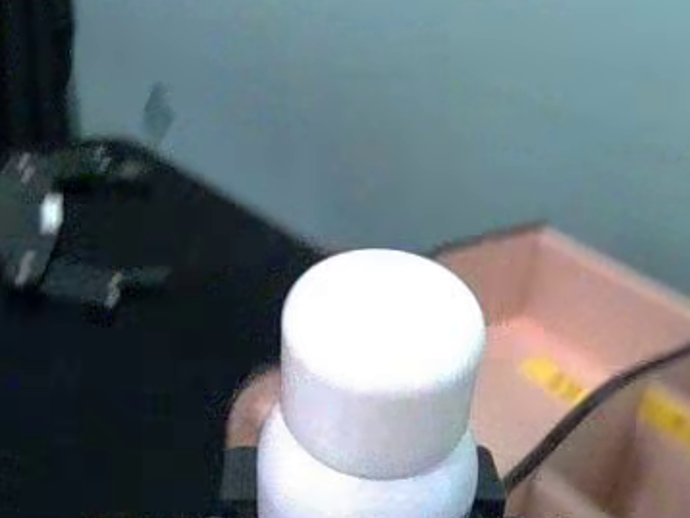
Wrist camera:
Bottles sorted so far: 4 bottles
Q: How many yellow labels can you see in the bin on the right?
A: There are two yellow labels in view.
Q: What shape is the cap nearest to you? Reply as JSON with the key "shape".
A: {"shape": "cylinder"}
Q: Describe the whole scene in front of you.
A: A white bottle with a plain white cap is close to the camera, at the bottom of the view. Behind it on the right is a pink, divided bin with yellow labels and a dark cable across it, and on the left is a black surface with some blurry dark equipment. A plain blue-grey wall fills the background.
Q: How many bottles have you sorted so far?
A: 4 bottles
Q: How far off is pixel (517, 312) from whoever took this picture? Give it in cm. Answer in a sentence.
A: It's 42.8 centimetres away.
